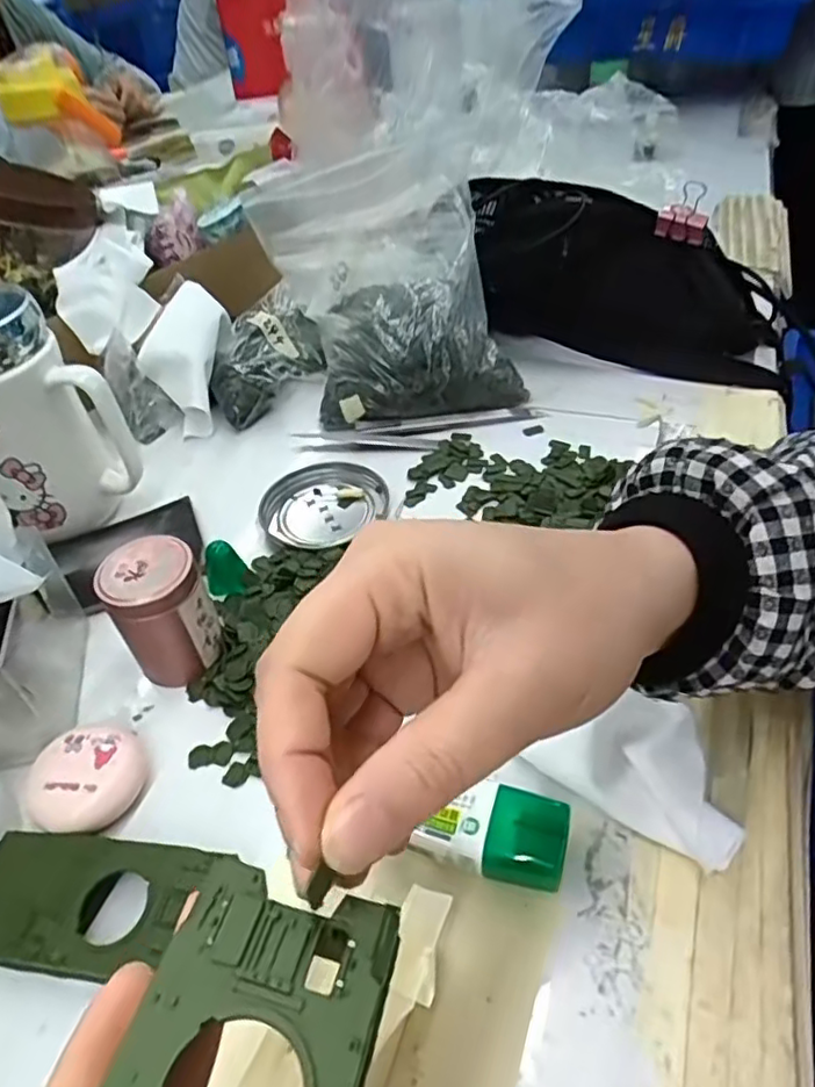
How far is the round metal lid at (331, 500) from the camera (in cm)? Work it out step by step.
Edge pixels: (257, 520), (389, 493)
Real size ≈ 8.6 cm
Size in the image = √((389 - 257)² + (520 - 493)²) = 135 px
Focal length ≈ 690 px
Distance = focal length · real size / size in the image = 690 · 8.6 / 135 = 44.0 cm
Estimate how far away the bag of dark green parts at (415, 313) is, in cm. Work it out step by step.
Edge pixels: (463, 183), (463, 412)
Real size ≈ 16.3 cm
Size in the image = 412 - 183 = 229 px
Distance = focal length · real size / size in the image = 690 · 16.3 / 229 = 49.1 cm
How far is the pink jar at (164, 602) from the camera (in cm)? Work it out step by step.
Edge pixels: (125, 543), (203, 673)
Real size ≈ 7.4 cm
Size in the image = √((203 - 125)² + (673 - 543)²) = 152 px
Distance = focal length · real size / size in the image = 690 · 7.4 / 152 = 33.6 cm
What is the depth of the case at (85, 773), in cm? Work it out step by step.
Edge pixels: (25, 779), (149, 779)
Real size ≈ 5.5 cm
Size in the image = 149 - 25 = 124 px
Distance = focal length · real size / size in the image = 690 · 5.5 / 124 = 30.6 cm
